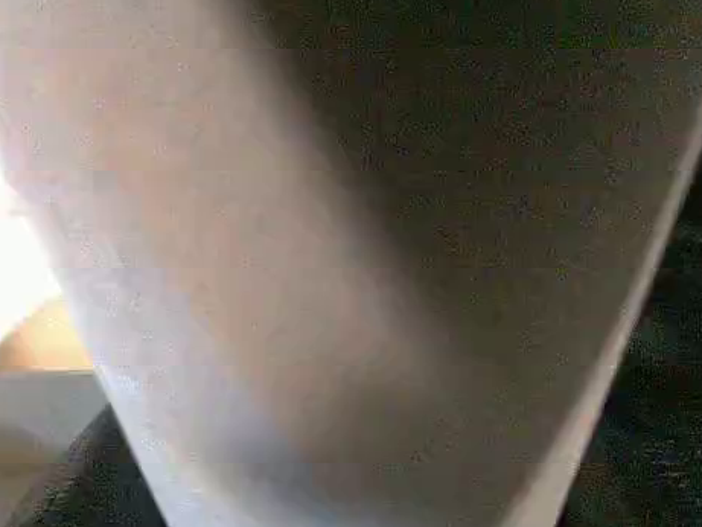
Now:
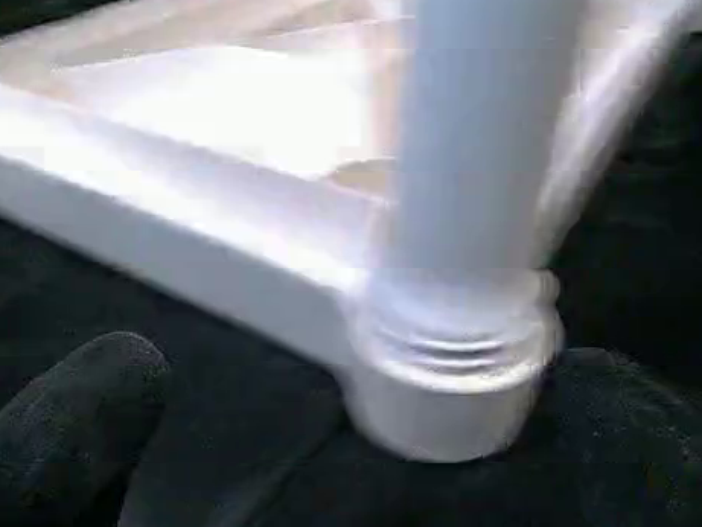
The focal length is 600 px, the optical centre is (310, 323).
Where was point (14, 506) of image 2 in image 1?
on the gripper
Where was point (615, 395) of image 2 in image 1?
on the gripper
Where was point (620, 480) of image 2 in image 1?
on the gripper
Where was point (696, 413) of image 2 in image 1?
on the gripper
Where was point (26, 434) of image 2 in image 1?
on the gripper
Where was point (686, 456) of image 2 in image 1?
on the gripper
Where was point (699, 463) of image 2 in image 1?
on the gripper
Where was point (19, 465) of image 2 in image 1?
on the gripper
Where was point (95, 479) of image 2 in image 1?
on the gripper
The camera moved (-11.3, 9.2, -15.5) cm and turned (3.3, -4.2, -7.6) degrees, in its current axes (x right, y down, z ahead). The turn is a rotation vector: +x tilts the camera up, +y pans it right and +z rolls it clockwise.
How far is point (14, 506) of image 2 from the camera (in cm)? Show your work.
Same point in image 1: it moves with the camera, so can't triangulate
Depth by eye ≈ 6.3 cm
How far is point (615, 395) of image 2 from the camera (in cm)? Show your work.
Same point in image 1: it moves with the camera, so can't triangulate
Depth by eye ≈ 8.3 cm
